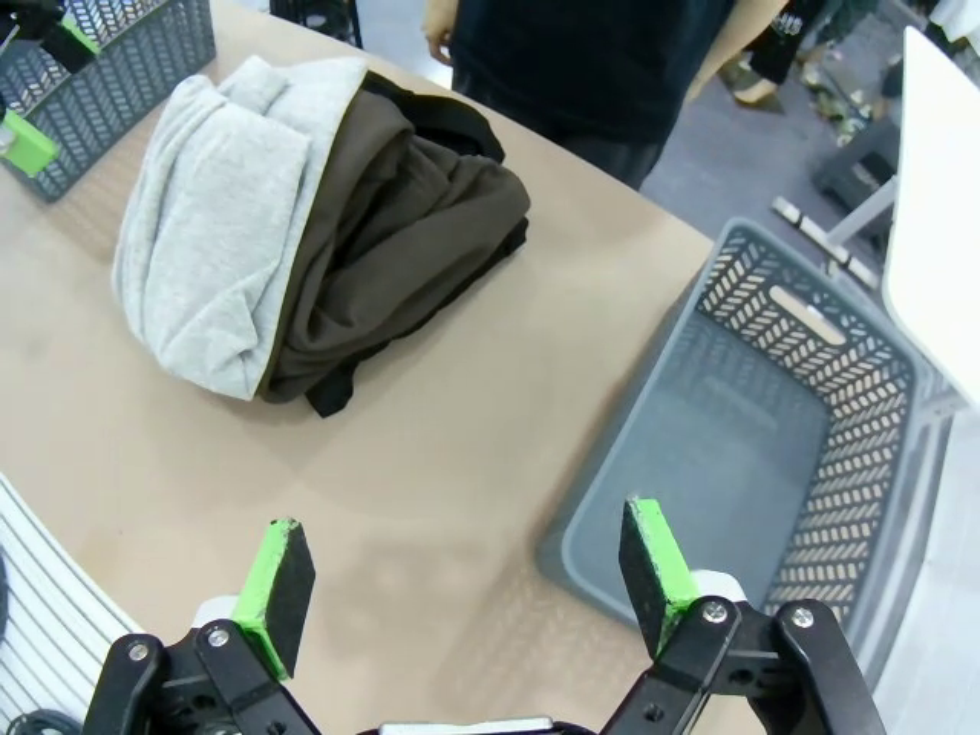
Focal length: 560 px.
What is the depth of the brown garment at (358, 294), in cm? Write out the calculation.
Real size: about 19.9 cm
Edge pixels: (301, 394), (444, 148)
Size in pixels = sqrt((444 - 301)^2 + (394 - 148)^2) = 285 px
Depth = focal length * real size / size in pixels = 560 * 19.9 / 285 = 39.1 cm
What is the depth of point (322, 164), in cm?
29.8
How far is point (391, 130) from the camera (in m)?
0.301
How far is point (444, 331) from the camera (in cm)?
46.5
